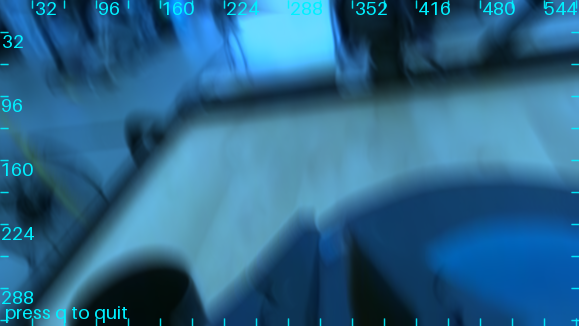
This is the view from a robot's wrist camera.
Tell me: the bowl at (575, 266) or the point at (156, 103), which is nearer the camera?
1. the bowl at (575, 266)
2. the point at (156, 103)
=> 1
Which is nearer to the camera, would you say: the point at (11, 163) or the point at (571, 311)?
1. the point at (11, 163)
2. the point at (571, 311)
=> 2
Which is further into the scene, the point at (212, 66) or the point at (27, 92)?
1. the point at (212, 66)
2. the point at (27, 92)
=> 2
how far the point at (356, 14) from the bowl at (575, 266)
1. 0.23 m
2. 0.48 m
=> 2
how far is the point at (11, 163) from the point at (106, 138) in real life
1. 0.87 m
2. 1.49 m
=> 2
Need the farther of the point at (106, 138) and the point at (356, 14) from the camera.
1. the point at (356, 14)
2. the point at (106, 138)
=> 2
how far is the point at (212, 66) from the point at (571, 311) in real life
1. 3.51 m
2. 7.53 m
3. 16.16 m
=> 1
